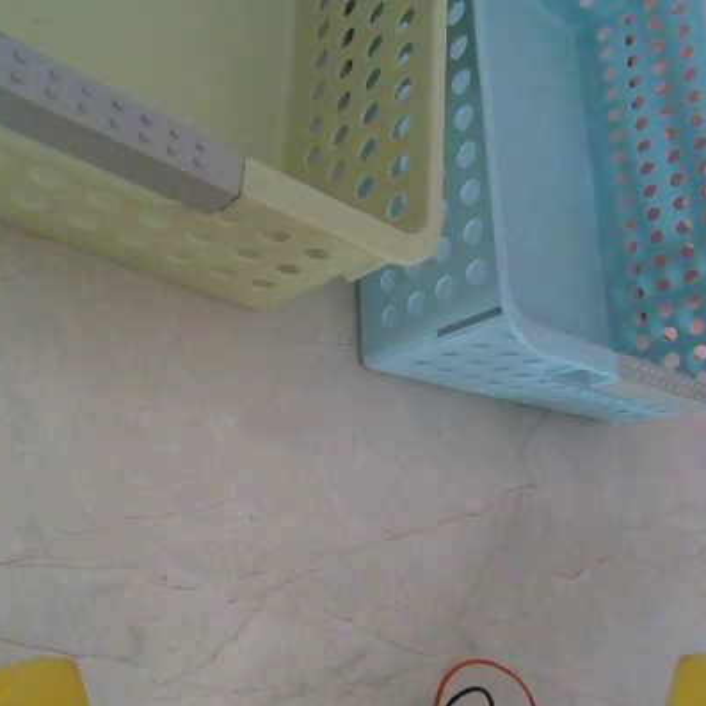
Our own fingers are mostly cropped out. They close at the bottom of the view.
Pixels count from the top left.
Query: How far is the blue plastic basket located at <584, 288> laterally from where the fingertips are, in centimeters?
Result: 12.4 cm to the right
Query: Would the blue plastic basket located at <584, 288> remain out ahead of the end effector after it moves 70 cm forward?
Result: no
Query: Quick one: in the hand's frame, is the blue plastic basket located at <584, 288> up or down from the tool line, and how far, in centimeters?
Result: 3.2 cm down
